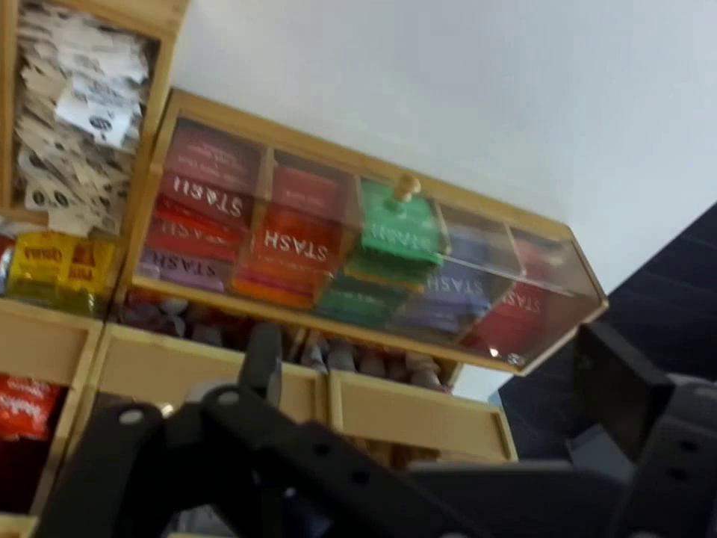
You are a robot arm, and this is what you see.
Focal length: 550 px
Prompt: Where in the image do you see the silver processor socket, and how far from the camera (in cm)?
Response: I don't see a silver processor socket.

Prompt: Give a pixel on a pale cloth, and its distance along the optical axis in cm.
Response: I'd need a view that shows the pale cloth, and this one doesn't.

Prompt: Find the lidded tea box. Give the pixel, then the depth in cm.
Response: [308, 142], 41.0 centimeters

